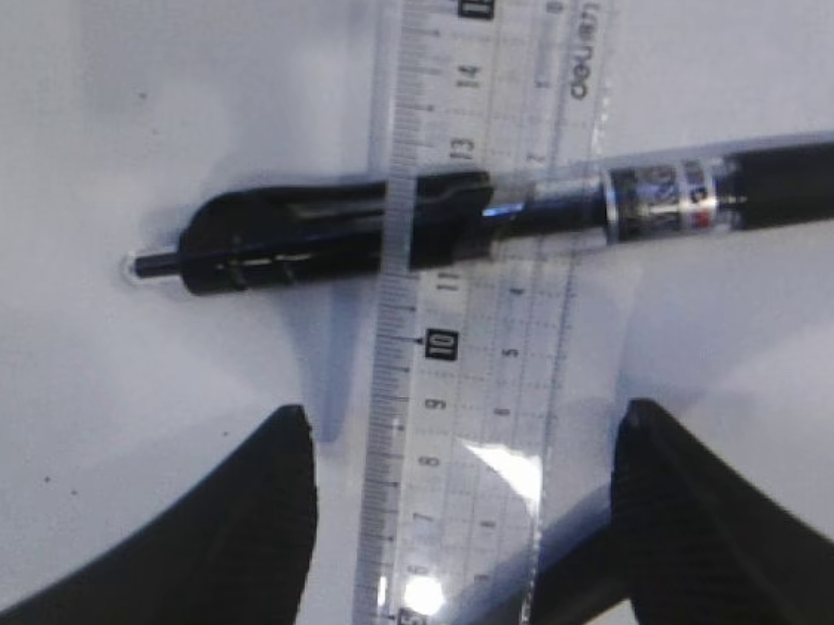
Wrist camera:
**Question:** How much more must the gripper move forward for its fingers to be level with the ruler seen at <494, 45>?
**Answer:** ~1.0 cm

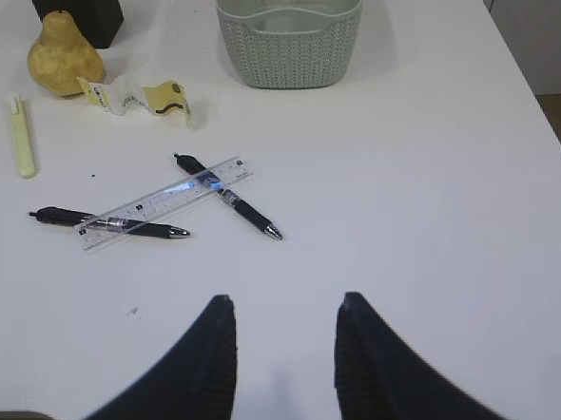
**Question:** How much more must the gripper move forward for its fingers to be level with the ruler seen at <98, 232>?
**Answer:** ~25.6 cm

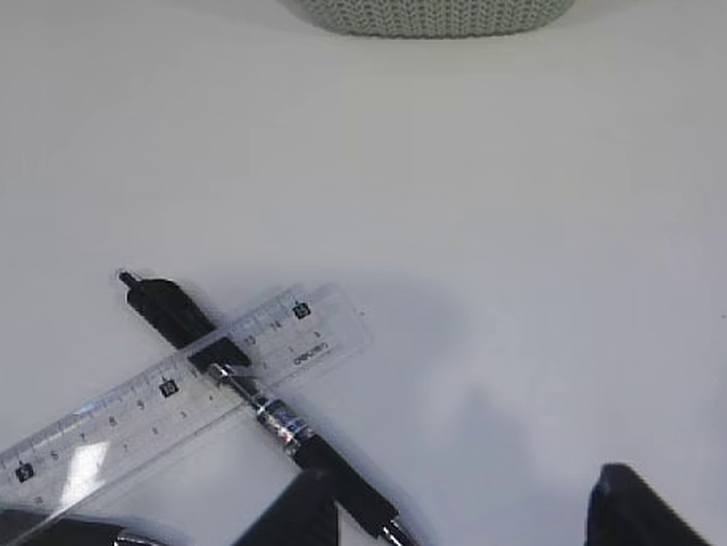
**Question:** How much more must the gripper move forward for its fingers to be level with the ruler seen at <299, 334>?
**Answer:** ~14.3 cm

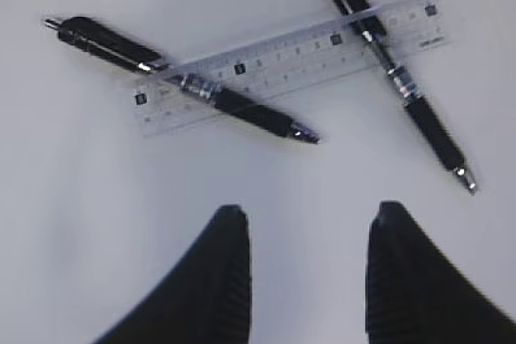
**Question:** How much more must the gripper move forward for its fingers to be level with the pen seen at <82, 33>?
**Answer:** ~20.0 cm

